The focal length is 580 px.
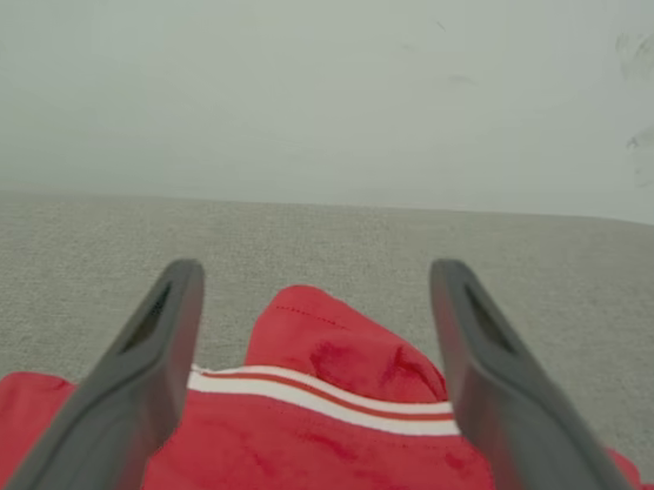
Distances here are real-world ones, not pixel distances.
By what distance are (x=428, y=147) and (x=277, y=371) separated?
17.12 inches

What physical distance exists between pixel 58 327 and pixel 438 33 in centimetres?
43.8

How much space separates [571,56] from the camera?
1.866 feet

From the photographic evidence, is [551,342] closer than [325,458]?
No

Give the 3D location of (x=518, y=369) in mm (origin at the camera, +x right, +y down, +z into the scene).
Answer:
(28, 18, 83)

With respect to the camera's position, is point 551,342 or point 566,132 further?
point 566,132

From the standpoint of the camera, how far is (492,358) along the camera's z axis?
0.086m

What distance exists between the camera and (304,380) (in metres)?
0.226

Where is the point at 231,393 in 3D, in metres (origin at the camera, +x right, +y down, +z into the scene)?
(-0.037, 0.057, 0.222)

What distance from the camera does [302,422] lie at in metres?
0.211

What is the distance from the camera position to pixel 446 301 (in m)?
0.100

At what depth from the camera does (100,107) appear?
589 millimetres

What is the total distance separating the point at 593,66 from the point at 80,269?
51.1 centimetres

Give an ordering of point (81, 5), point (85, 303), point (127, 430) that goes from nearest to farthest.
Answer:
point (127, 430)
point (85, 303)
point (81, 5)

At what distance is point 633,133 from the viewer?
607mm

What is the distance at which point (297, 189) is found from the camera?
636mm

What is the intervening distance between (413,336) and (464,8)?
371 millimetres

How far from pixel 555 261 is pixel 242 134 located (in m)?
0.345

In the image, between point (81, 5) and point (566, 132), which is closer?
point (81, 5)

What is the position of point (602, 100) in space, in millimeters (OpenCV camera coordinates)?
(282, -148, 590)

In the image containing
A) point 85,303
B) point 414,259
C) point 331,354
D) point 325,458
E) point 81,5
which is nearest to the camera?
point 325,458

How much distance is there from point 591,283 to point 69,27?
51.6 cm

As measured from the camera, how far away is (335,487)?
0.653 ft
